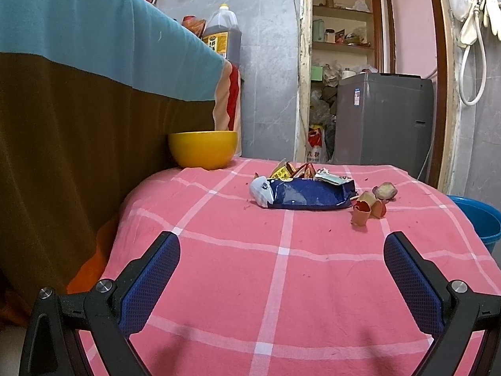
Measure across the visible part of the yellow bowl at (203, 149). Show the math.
Physical size ≈ 12.0 cm
Opposite edges: (170, 152), (236, 148)
Size in pixels = sqrt((236 - 170)^2 + (152 - 148)^2) = 66 px
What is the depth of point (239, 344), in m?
0.109
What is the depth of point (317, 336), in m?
0.116
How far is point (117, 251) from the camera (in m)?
0.176
